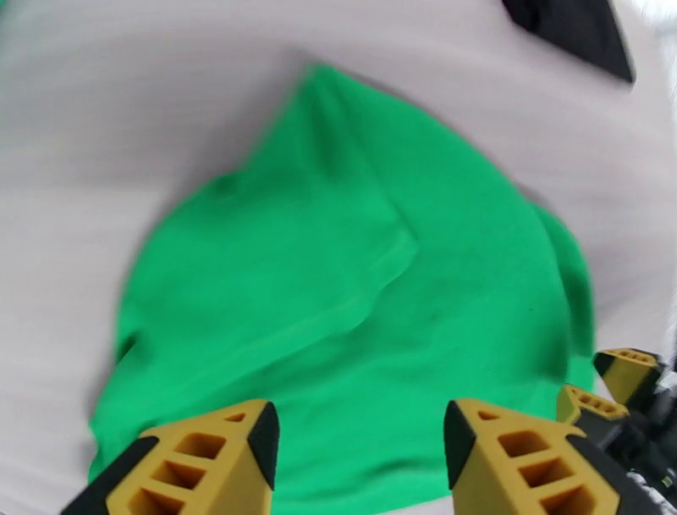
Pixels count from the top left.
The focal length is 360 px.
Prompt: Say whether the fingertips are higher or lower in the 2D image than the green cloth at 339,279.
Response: lower

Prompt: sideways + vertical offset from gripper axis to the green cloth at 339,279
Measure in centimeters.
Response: 0.7 centimetres to the left, then 2.3 centimetres down

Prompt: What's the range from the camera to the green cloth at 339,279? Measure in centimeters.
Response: 20.2 centimetres

